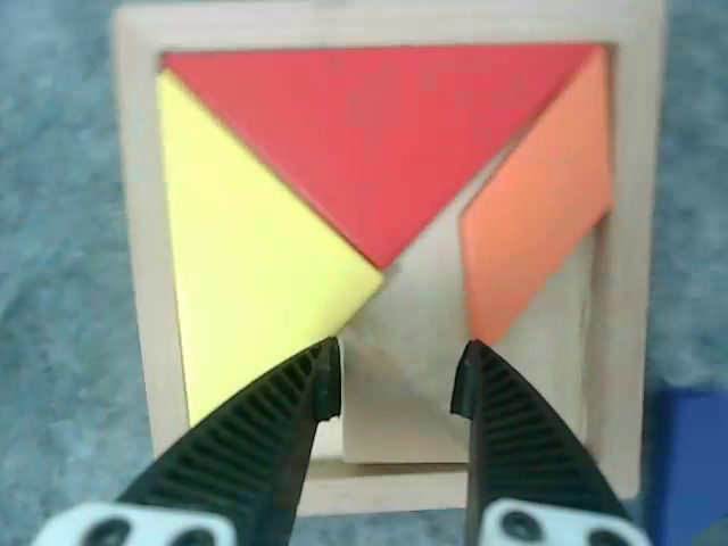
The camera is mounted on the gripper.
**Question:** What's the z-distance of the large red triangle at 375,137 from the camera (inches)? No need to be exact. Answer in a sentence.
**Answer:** The large red triangle at 375,137 is at a depth of 5 inches.

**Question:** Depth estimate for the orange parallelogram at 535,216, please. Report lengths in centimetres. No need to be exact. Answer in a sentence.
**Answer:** Looking through the camera, the orange parallelogram at 535,216 is about 13 centimetres away.

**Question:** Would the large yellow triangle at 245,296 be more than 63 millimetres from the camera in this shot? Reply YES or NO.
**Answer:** YES

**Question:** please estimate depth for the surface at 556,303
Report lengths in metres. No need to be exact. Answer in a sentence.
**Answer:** The surface at 556,303 sits 0.14 metres from the camera.

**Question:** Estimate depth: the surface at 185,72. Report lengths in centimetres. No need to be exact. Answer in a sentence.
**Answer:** The surface at 185,72 has a depth from the camera of 13 centimetres.

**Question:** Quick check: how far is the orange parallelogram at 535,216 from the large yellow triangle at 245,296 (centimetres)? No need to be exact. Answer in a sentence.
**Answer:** Between the orange parallelogram at 535,216 and the large yellow triangle at 245,296, the distance is 8 centimetres.

